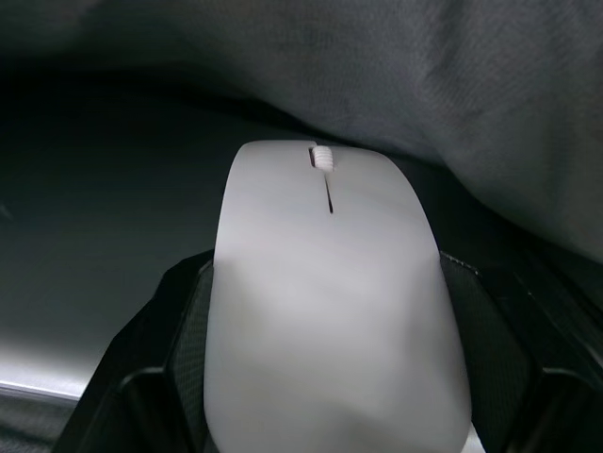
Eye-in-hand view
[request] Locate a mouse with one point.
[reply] (331, 301)
